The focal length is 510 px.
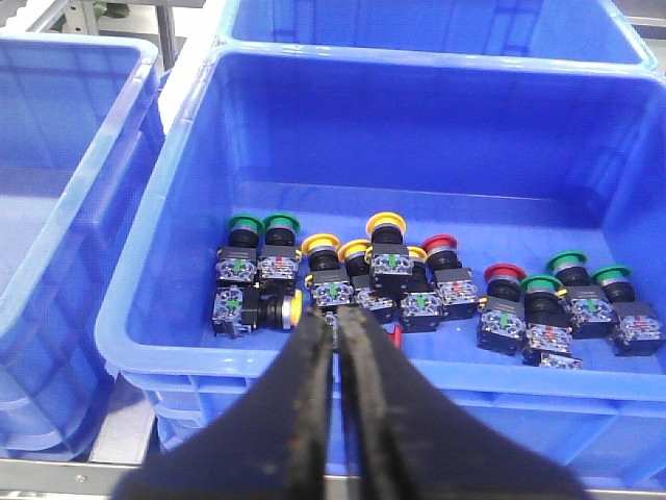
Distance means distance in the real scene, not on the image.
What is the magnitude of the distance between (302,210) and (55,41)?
0.273 m

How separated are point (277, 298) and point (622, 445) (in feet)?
0.872

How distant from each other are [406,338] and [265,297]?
0.129 metres

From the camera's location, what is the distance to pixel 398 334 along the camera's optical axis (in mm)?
436

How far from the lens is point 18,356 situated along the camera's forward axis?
0.286 m

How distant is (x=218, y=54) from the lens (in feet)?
1.491

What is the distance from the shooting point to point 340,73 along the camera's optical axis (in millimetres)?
471

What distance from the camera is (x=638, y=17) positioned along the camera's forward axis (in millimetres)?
1010

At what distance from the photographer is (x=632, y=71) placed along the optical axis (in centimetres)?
47.6

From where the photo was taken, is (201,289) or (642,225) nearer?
(201,289)

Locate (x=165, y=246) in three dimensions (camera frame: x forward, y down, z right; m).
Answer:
(0.332, 0.011, -0.108)

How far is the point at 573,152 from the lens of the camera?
0.534m

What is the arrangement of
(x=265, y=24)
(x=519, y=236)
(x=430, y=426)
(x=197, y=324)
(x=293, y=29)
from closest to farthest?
(x=430, y=426), (x=197, y=324), (x=519, y=236), (x=265, y=24), (x=293, y=29)

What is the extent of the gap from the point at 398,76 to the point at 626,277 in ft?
0.953

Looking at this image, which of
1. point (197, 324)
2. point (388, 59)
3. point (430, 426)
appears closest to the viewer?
point (430, 426)

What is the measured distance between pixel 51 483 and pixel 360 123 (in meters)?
0.389

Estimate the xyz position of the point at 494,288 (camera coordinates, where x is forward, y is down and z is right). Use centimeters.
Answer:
(46.2, 5.3, 14.5)

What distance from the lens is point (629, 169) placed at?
1.680 feet

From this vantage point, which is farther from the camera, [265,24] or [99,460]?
[265,24]

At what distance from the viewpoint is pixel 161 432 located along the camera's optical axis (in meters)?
0.342

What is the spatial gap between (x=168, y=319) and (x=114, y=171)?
0.117 metres

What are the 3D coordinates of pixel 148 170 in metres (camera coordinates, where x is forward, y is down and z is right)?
(0.432, -0.049, -0.156)

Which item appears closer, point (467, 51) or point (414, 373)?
point (414, 373)
